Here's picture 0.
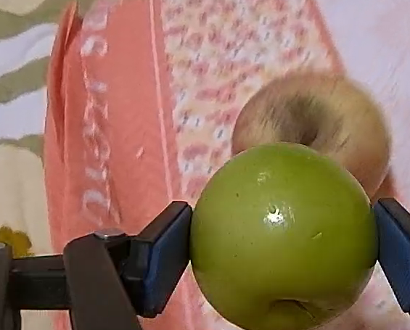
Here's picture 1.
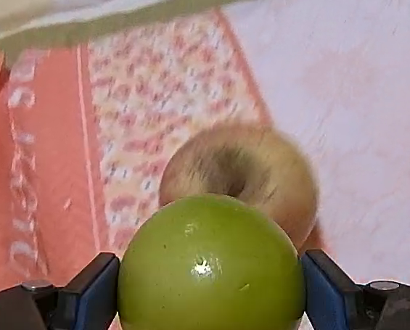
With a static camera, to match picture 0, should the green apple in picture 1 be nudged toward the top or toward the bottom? toward the top
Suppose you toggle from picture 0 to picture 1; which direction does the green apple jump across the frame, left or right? left
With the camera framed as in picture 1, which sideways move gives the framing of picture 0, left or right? left
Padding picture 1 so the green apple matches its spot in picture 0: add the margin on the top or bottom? bottom
